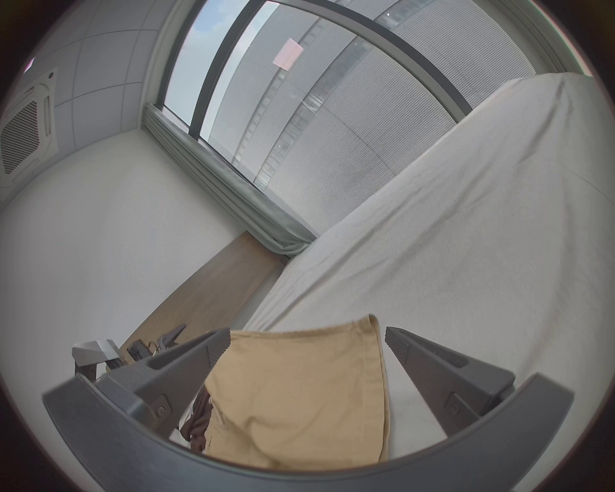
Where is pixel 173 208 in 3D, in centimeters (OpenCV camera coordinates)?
(-110.5, -31.5, 112.5)

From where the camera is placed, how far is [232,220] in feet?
4.624

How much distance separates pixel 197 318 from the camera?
841 millimetres

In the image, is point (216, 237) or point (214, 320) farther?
point (216, 237)

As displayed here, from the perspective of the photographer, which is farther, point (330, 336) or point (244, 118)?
point (244, 118)

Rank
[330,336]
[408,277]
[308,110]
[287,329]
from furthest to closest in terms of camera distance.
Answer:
[308,110] > [287,329] > [330,336] > [408,277]

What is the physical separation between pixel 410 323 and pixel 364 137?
1.048 m

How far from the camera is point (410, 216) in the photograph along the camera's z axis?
1.255 ft

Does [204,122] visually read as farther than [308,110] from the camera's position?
Yes

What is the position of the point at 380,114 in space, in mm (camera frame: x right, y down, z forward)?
(426, -768, 760)

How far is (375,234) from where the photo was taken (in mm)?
479

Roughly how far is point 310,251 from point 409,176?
0.711 metres

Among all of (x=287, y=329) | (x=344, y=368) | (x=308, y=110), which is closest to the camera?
(x=344, y=368)

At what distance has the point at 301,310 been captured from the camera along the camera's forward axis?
1.627ft

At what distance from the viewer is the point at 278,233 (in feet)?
4.305

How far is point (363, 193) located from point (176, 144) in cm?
173.2

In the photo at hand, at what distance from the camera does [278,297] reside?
0.834m

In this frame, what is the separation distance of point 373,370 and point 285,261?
1.331 meters

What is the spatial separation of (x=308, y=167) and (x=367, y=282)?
99.9cm

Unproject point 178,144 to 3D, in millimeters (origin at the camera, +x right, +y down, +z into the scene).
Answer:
(-1215, -962, 1161)

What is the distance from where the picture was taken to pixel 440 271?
200mm

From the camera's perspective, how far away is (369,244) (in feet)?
1.524

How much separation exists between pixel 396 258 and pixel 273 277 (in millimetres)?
1140
